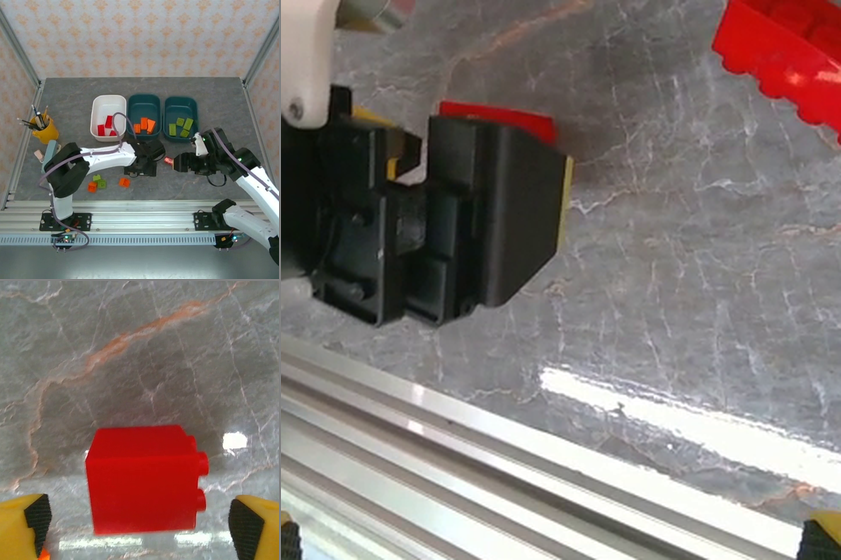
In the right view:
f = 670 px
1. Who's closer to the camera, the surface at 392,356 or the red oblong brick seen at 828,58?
the red oblong brick seen at 828,58
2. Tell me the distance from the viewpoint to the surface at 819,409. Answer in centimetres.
24 cm
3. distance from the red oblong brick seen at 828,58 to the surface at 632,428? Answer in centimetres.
16 cm
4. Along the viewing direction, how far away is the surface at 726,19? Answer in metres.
0.22 m
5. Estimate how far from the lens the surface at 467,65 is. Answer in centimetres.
32 cm
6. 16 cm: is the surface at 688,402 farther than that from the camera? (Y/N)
Y
